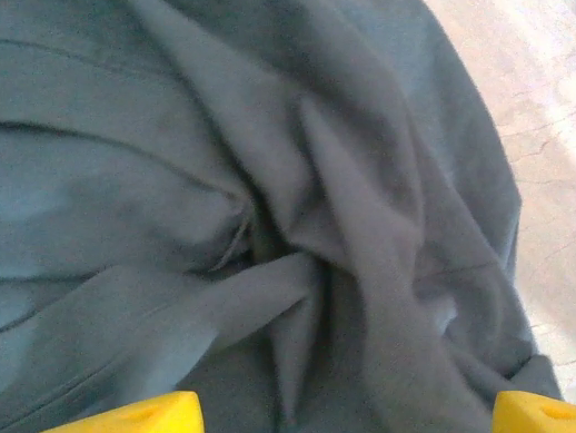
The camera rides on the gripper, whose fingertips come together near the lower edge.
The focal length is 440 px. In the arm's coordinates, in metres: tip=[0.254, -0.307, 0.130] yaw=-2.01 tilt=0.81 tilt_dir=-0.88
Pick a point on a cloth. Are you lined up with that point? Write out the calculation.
Cloth: pixel (257, 197)
Where the gripper would land, going straight down: (264, 396)
Error right in the image ≈ -0.009 m
Error up in the image ≈ 0.069 m
Image right, in the arm's axes = (cos(yaw), sin(yaw)) = (cos(-2.01), sin(-2.01)) = (-0.425, -0.905)
Image up, in the arm's axes = (-sin(yaw), cos(yaw)) = (0.905, -0.425)
Move = error right × image right + error up × image up = -0.009 × (-0.425, -0.905) + 0.069 × (0.905, -0.425) = (0.066, -0.021) m
New position = tip + move = (0.254, -0.307) + (0.066, -0.021) = (0.320, -0.328) m
Length of the move = √(0.066² + (-0.021)²) = 0.069 m
Lined up (within 0.02 m)? 0.069 ≥ 0.02, so no
